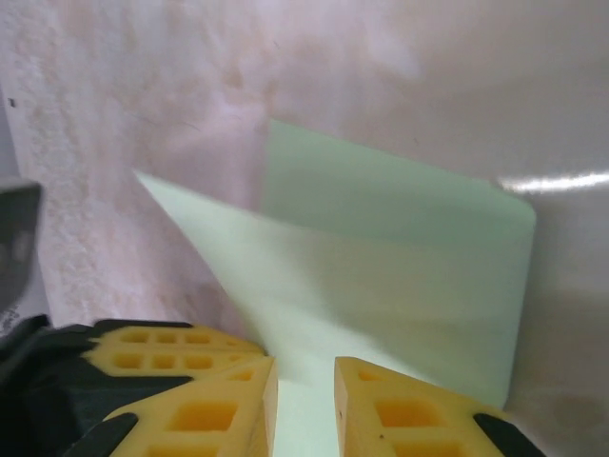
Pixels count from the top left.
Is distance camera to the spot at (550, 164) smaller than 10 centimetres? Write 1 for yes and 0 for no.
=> 1
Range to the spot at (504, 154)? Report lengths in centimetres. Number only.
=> 7.7
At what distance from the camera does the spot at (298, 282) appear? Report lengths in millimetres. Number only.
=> 131
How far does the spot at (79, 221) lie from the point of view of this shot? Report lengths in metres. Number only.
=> 0.330
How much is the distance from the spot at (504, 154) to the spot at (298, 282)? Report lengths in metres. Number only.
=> 0.077
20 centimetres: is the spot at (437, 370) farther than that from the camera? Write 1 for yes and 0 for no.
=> 0
